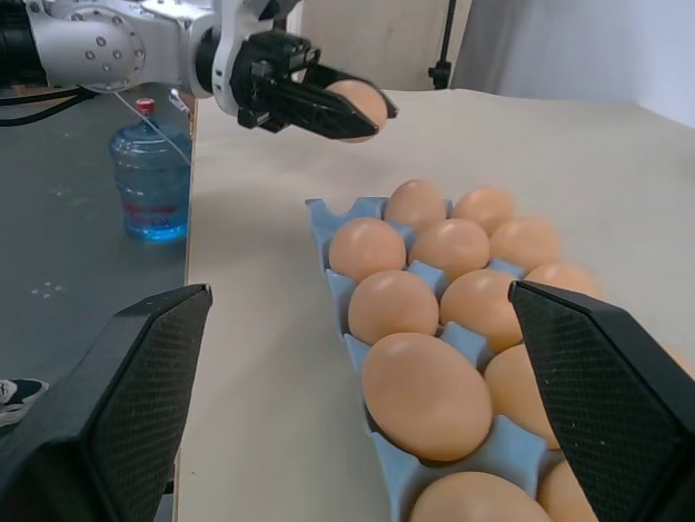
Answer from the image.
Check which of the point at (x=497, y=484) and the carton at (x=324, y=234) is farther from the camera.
the carton at (x=324, y=234)

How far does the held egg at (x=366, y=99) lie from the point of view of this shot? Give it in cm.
roughly 27.5 cm

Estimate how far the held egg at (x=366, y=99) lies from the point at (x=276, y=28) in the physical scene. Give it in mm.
roughly 93 mm

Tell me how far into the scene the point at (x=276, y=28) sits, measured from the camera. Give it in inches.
roughly 12.1 in

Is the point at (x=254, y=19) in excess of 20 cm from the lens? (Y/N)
Y

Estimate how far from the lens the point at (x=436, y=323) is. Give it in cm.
roughly 20.5 cm

